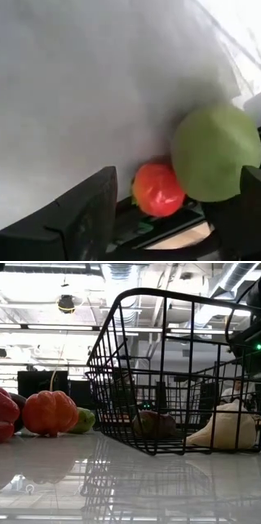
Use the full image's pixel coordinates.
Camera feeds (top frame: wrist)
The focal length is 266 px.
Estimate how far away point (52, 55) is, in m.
0.098
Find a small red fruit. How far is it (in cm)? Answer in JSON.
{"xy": [157, 188], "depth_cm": 14.8}
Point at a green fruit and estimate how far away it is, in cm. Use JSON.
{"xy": [217, 152], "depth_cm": 10.9}
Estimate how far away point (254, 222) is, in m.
0.094
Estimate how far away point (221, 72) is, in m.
0.124
